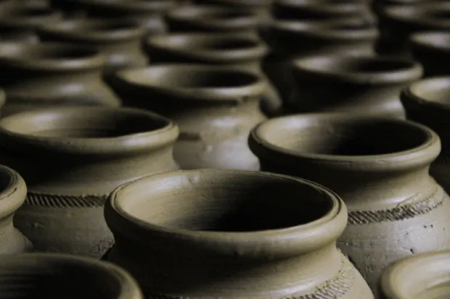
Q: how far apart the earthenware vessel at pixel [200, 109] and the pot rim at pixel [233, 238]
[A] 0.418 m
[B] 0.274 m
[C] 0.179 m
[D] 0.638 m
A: A
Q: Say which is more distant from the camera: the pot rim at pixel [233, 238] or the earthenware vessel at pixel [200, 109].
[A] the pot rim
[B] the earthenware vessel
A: B
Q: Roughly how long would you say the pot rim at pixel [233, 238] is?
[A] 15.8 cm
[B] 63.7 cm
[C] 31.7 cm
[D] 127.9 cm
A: A
